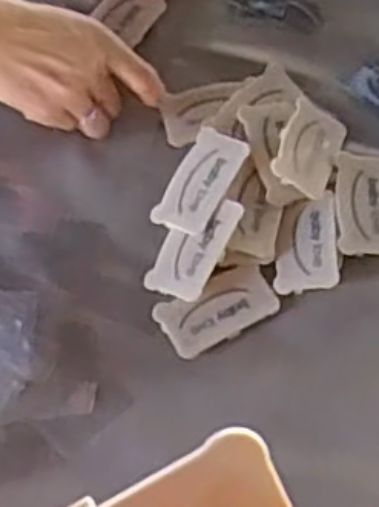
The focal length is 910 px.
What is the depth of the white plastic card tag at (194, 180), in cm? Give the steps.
Opposite edges: (229, 136), (173, 229)
Physical span ≈ 7.3 cm
Apparent span = √((229 - 173)² + (229 - 136)²) = 109 px
Distance = focal length × physical span / apparent span = 910 × 7.3 / 109 = 60.9 cm
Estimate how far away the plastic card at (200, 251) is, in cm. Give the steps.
Opposite edges: (226, 199), (174, 297)
Physical span ≈ 7.3 cm
Apparent span = √((226 - 174)² + (297 - 199)²) = 111 px
Distance = focal length × physical span / apparent span = 910 × 7.3 / 111 = 59.8 cm
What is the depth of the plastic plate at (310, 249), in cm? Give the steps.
Opposite edges: (306, 200), (306, 290)
Physical span ≈ 6.0 cm
Apparent span = 290 - 200 = 90 px
Distance = focal length × physical span / apparent span = 910 × 6.0 / 90 = 60.7 cm
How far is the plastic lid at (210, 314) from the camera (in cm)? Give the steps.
Opposite edges: (165, 334), (267, 281)
Physical span ≈ 7.4 cm
Apparent span = √((267 - 165)² + (334 - 281)²) = 115 px
Distance = focal length × physical span / apparent span = 910 × 7.4 / 115 = 58.6 cm
